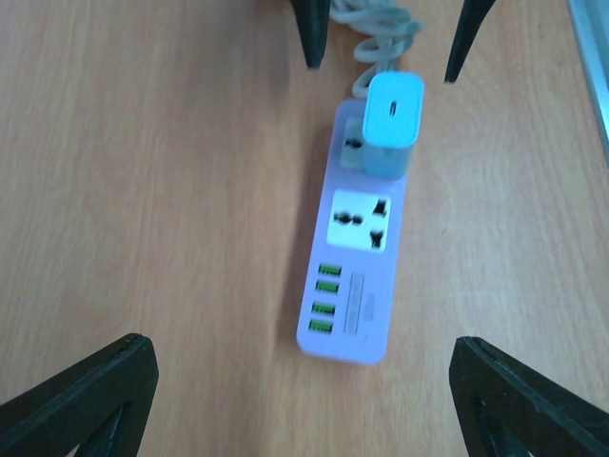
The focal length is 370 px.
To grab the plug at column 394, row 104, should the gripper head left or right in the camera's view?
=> right
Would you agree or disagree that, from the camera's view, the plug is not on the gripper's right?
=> disagree
